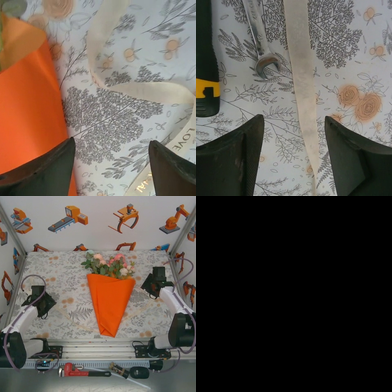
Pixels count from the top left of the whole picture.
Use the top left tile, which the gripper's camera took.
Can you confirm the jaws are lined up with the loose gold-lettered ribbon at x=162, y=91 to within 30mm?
No.
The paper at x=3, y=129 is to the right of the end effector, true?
No.
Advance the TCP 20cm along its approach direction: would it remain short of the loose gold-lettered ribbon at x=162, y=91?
No.
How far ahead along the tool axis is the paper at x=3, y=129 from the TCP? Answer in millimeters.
About 60mm, forward only.
